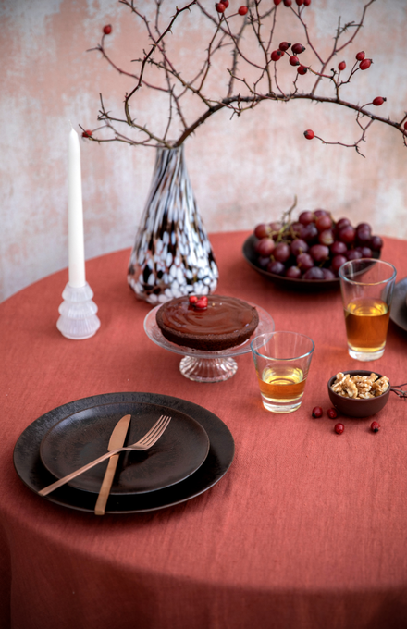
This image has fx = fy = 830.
[request] Could you tell me how long the black dinner plate seen at 136,500 is in the real world (millimeters)? Roughly is fine. Digits only.
[reply] 261
[request] wondering how long the speckled glass vase seen at 172,237 is
(Unit: millimeters) Roughly is fine. Digits only.
[reply] 243
[request] how far away is the smaller black plate seen at 132,464 from the black dinner plate seen at 136,500
(Unit: millimeters) Roughly is fine. Digits only.
[reply] 58
